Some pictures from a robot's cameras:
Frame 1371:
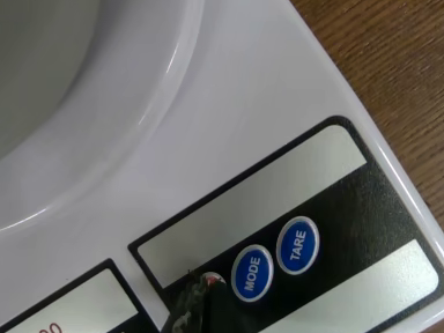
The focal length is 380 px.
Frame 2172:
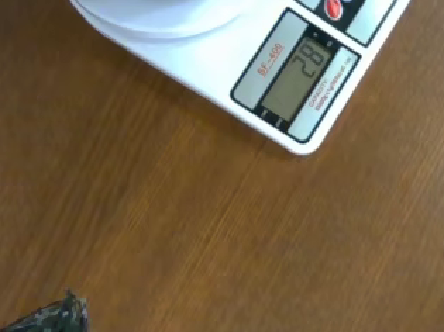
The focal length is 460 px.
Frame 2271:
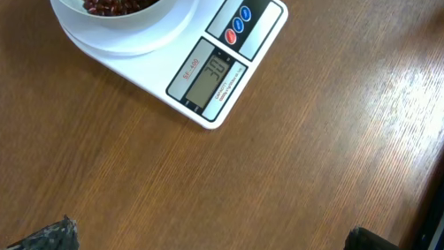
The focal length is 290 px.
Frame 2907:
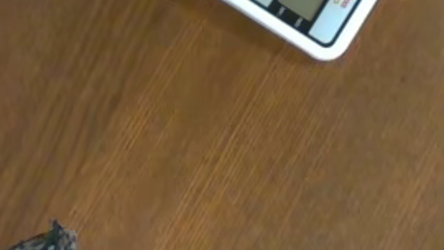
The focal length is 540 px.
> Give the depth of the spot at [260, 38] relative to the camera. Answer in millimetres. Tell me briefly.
292 millimetres, roughly.
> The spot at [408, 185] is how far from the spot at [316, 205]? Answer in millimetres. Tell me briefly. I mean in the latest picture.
50 millimetres
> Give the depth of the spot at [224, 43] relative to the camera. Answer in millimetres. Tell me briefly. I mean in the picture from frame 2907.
296 millimetres, roughly.
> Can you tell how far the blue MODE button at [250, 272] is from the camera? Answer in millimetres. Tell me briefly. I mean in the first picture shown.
The camera is 101 millimetres from the blue MODE button at [250, 272].
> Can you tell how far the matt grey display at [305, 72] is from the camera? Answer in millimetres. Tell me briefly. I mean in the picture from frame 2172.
The matt grey display at [305, 72] sits about 278 millimetres away.
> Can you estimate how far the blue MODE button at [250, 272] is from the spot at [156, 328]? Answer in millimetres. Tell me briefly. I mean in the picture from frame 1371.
Just about 30 millimetres.
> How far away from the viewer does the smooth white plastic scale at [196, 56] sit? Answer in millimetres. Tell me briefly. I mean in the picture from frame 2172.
Roughly 283 millimetres from the viewpoint.
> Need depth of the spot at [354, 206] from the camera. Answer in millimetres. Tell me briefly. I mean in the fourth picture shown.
280 millimetres or so.
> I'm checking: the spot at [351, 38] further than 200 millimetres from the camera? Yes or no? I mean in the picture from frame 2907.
Yes.
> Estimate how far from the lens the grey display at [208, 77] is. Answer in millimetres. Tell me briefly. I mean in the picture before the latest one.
It's 283 millimetres away.
